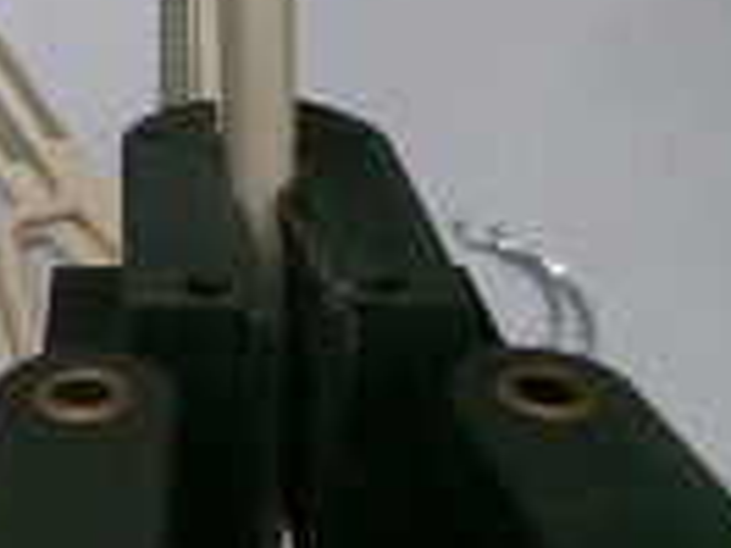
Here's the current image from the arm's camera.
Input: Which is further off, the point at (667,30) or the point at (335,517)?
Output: The point at (667,30).
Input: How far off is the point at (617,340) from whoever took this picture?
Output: 34.6 centimetres.
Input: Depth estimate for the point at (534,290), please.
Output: 35.3 centimetres.
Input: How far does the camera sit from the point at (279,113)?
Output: 9.2 centimetres.
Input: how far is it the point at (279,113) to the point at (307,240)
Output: 1.1 centimetres.
